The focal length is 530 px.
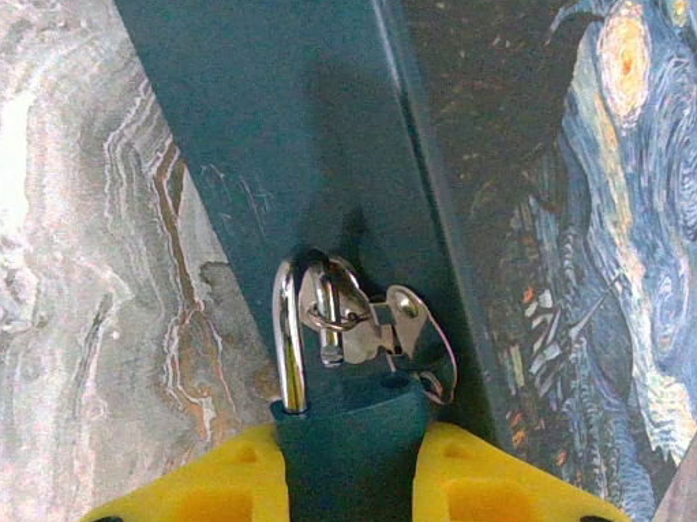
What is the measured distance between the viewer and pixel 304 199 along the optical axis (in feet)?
0.302

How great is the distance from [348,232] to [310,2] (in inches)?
1.37

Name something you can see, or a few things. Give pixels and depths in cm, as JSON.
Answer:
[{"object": "metal hasp", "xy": [360, 341], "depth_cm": 9.2}, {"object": "Starry Night printed box", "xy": [615, 202], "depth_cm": 10.5}, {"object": "dark teal padlock", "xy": [349, 474], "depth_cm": 7.6}]

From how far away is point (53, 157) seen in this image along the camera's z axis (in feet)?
0.345

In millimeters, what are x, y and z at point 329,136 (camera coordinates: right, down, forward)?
(-3, -19, 81)

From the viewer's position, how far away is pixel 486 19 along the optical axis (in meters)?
0.074

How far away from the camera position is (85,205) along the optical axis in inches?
4.33

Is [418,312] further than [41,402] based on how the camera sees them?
No

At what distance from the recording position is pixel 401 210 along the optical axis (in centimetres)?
7.8

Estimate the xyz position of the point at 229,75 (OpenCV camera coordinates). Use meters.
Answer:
(-0.021, -0.032, 0.091)

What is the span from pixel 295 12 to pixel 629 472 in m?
0.121

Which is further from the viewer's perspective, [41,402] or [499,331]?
[41,402]

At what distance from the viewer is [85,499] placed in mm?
116

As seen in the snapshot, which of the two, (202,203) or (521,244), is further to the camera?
(202,203)

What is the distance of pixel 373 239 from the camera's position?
84mm

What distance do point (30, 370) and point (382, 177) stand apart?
82 millimetres

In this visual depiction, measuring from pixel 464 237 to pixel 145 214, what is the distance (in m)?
0.075

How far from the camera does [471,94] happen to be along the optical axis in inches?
2.91
